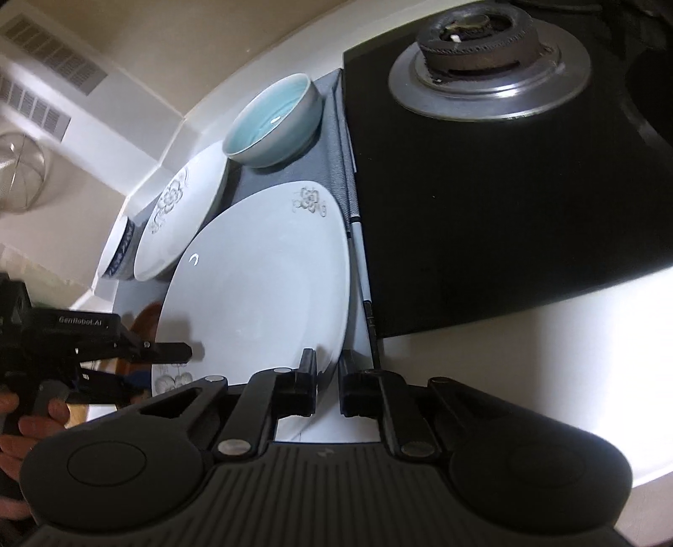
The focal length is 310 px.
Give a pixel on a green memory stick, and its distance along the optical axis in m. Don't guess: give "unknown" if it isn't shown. unknown
Camera-to-spot at pixel 432,208 range, in m? 0.185m
Determine whether the large white plate at 261,274 is located at a distance greater than 0.4m from the camera. Don't guess: give "unknown" if it isn't shown. No
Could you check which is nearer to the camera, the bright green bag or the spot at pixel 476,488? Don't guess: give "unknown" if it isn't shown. unknown
What depth does the camera see the spot at pixel 499,150 at, in m? 0.171m
Point to a burner. Don't guess: give "unknown" if it isn't shown. 484,72
Say how far the spot at pixel 84,251 is from the blue-patterned bowl at 122,248. (in m)
Don't guess: give "unknown" if it isn't shown. 0.153m
